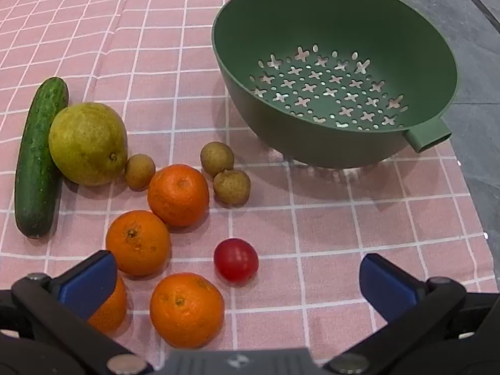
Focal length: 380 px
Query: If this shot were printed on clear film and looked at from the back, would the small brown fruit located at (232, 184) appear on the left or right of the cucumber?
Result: left
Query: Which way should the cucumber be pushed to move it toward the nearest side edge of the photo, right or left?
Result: left
